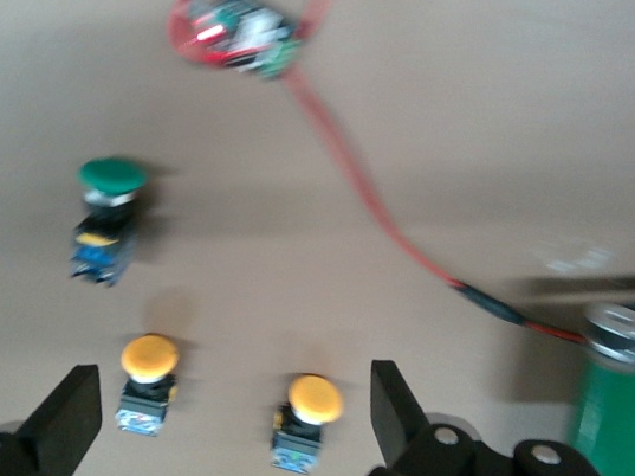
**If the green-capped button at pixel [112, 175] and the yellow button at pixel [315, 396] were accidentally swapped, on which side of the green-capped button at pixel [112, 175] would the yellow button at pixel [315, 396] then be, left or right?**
left

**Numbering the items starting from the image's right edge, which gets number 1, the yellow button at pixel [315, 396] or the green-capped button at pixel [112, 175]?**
the yellow button

